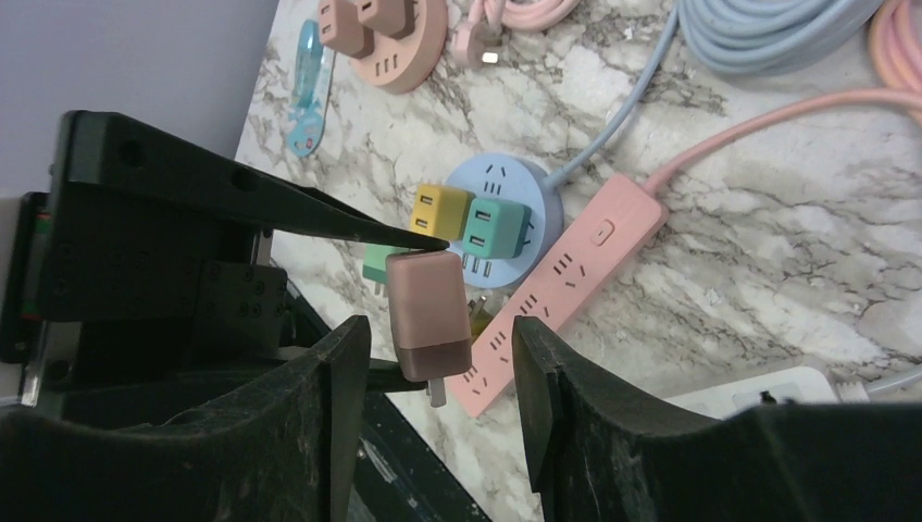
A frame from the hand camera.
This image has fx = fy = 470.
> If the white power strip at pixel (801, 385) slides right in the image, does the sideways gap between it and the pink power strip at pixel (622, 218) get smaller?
no
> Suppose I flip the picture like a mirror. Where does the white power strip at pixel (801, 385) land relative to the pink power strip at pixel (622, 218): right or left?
left
